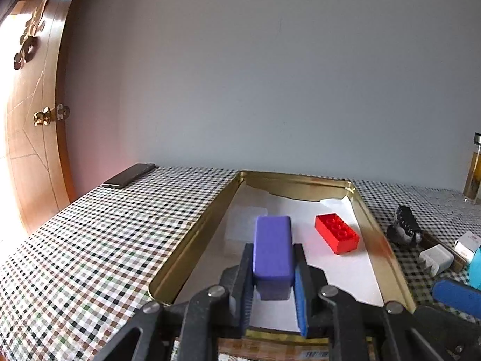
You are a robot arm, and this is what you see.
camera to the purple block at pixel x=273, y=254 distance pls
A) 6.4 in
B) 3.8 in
B
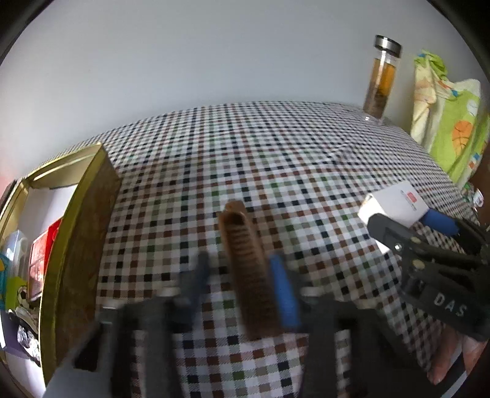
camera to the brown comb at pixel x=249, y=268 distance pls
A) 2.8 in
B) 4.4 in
B
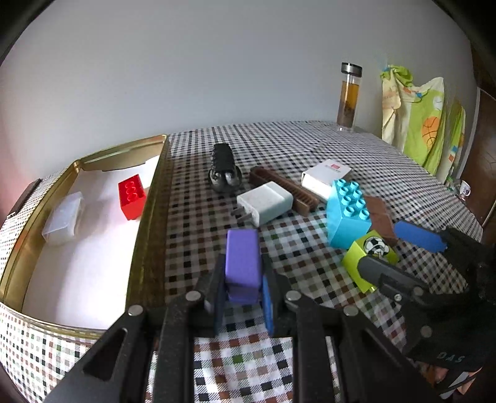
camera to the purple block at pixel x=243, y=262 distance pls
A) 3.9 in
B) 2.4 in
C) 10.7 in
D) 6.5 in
A
